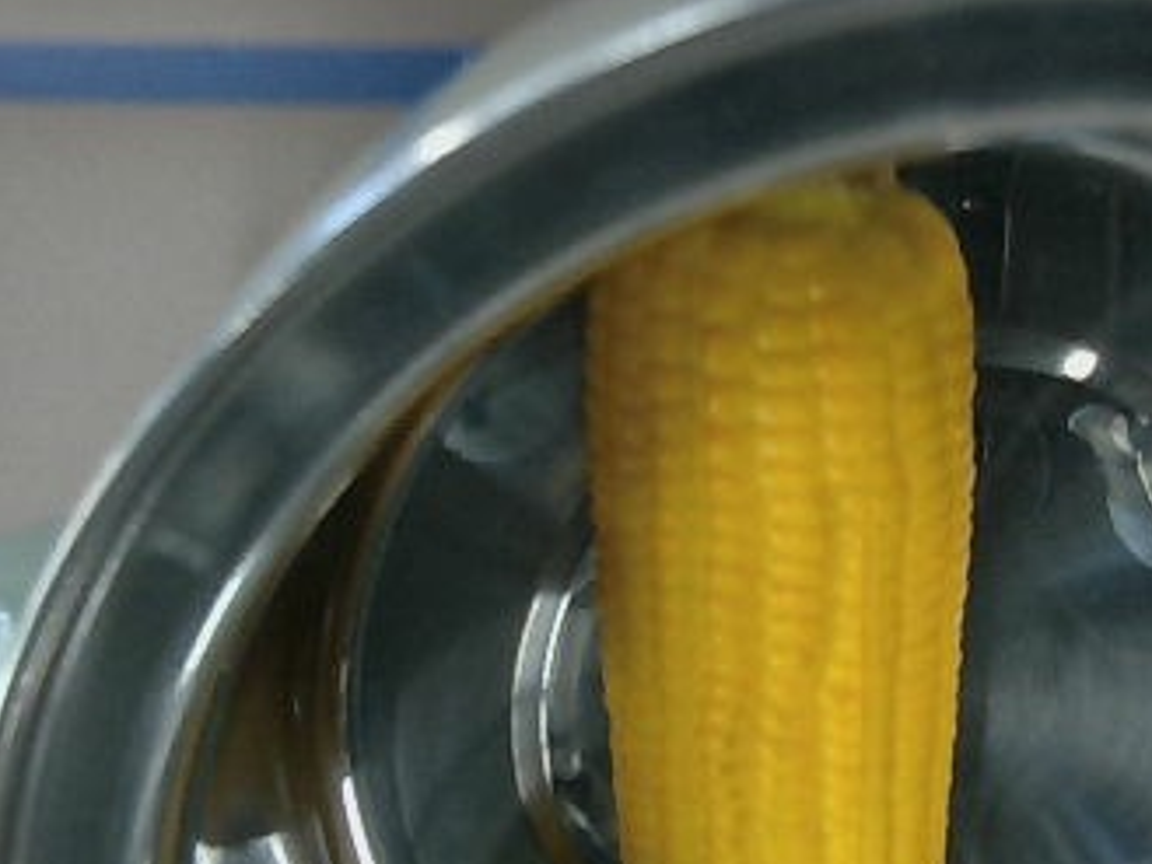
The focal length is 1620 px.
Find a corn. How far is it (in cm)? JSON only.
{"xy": [786, 348], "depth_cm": 19.3}
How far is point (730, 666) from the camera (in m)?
0.206
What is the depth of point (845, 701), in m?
0.206
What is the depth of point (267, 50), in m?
0.273
